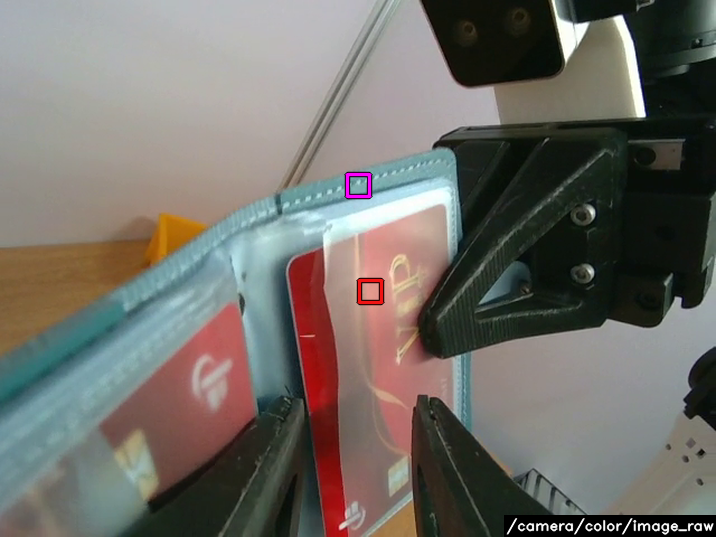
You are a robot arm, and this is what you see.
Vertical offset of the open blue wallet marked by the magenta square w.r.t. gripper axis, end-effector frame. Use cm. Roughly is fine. 5 cm up.
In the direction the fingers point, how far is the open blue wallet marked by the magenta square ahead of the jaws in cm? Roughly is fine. 2 cm.
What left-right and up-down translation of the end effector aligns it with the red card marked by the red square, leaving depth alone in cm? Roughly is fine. 0 cm right, then 2 cm up.
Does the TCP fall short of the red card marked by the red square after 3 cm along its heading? No.
